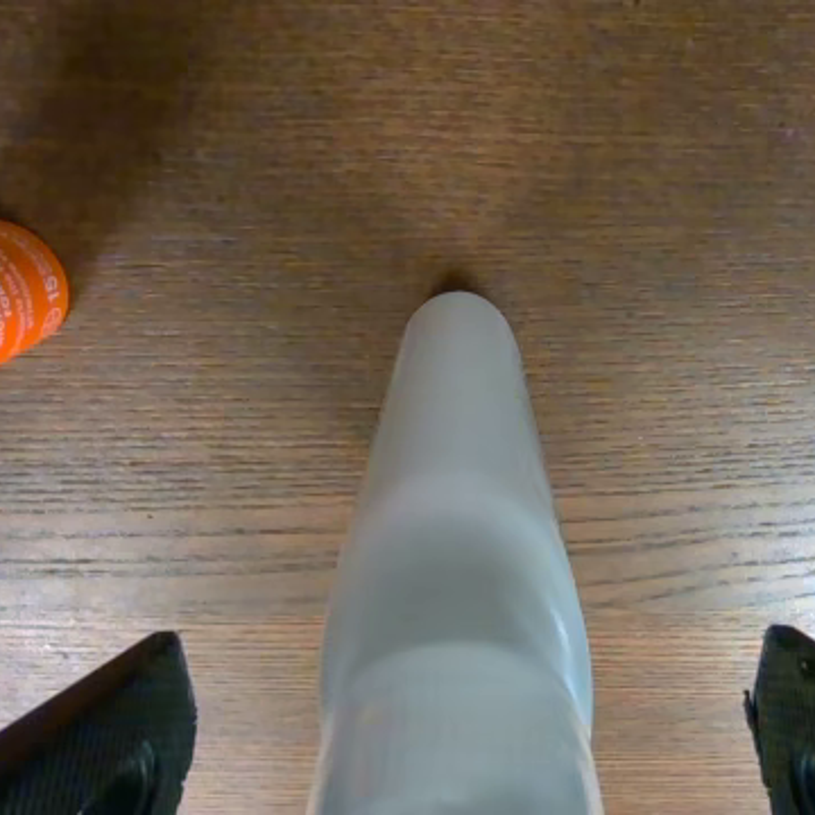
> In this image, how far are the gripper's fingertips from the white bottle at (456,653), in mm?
20 mm
